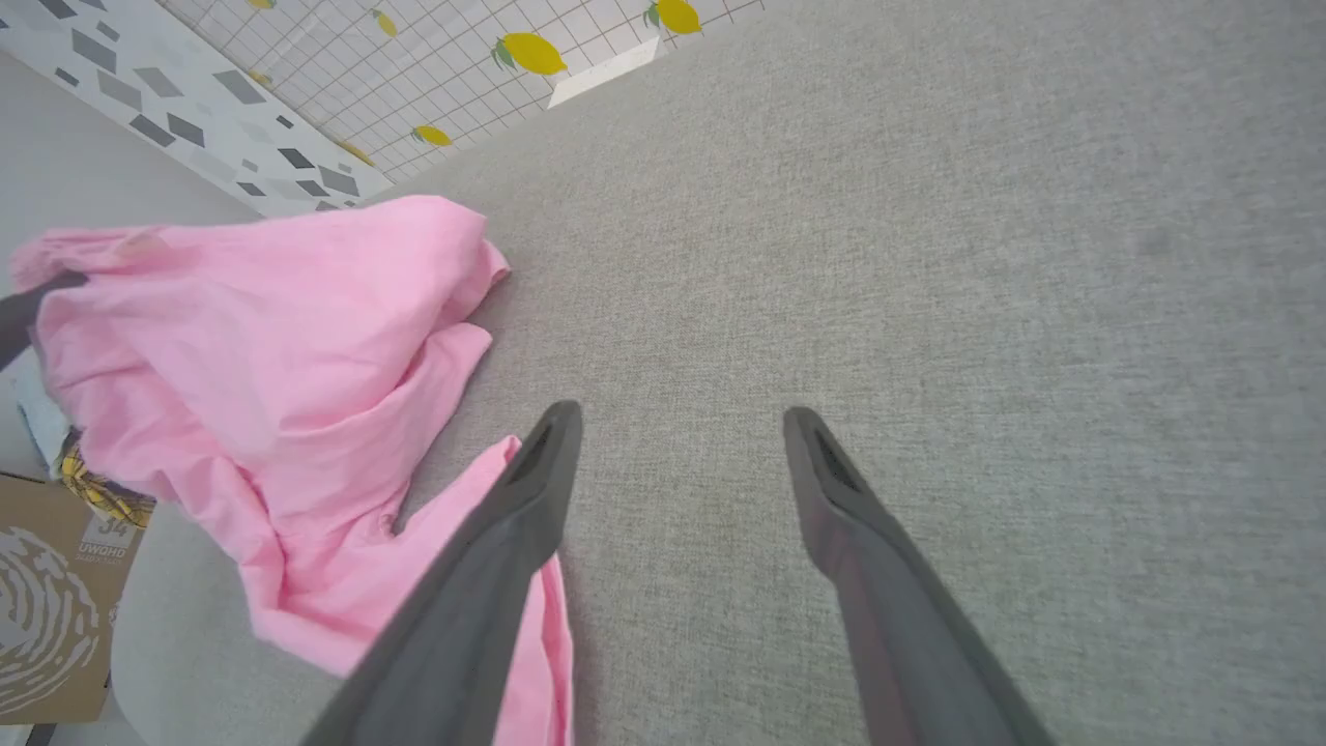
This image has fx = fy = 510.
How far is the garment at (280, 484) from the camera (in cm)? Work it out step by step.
Actual size ≈ 19.3 cm
Edge pixels: (255, 224), (297, 654)
Size in the image = √((297 - 255)² + (654 - 224)²) = 432 px
Distance = focal length · actual size / size in the image = 510 · 19.3 / 432 = 22.8 cm
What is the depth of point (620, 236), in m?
0.244
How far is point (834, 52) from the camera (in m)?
0.232
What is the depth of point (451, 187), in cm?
38.8
